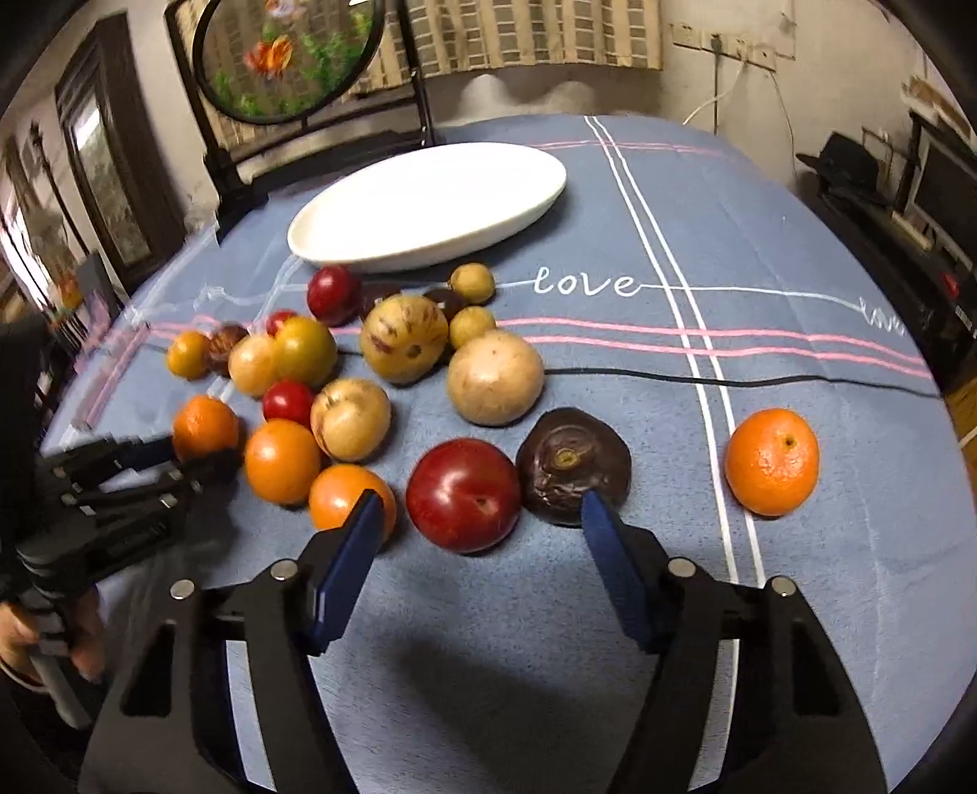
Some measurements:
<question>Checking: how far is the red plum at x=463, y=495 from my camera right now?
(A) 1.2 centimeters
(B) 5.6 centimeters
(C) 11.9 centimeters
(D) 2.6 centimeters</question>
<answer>(C) 11.9 centimeters</answer>
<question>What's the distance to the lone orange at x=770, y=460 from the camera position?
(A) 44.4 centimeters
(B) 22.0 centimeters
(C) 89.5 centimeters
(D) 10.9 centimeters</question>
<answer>(D) 10.9 centimeters</answer>
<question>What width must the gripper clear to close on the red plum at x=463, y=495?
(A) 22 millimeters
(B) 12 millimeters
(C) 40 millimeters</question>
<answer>(C) 40 millimeters</answer>
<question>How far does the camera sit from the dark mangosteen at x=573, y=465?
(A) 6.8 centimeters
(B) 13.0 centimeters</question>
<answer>(B) 13.0 centimeters</answer>
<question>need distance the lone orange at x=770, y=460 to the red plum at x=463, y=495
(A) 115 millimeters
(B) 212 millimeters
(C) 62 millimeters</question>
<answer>(A) 115 millimeters</answer>
